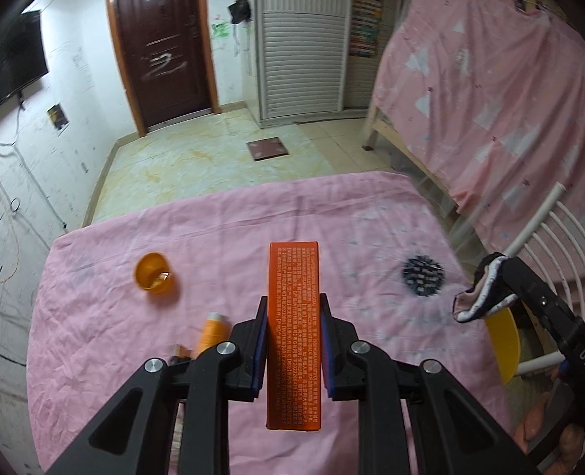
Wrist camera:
how far is it the spot at pixel (447, 351) to the spot at pixel (457, 203)
Use cm.
Answer:
111.2 cm
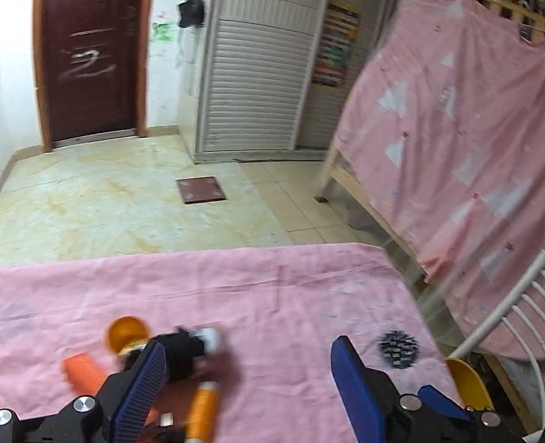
how far is it the spot at pixel (72, 214) to the spot at pixel (190, 147)
Use cm.
Answer:
96.5 cm
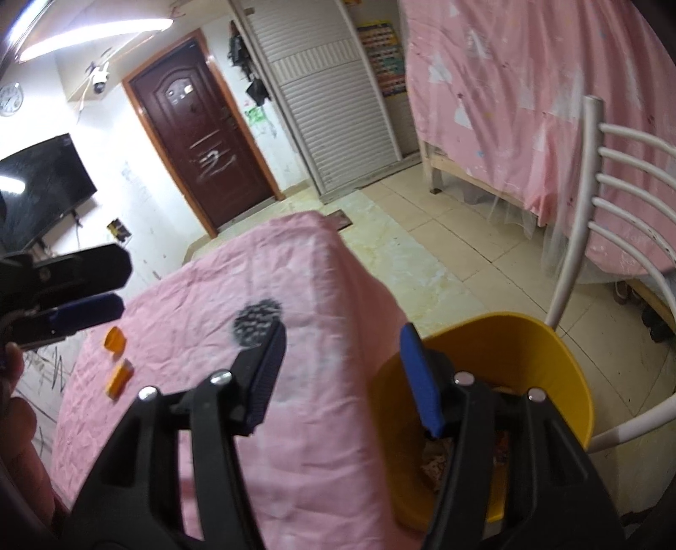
how far is it the spot at pixel (527, 127) to the spot at pixel (224, 148)
Use cm.
Answer:
246.2 cm
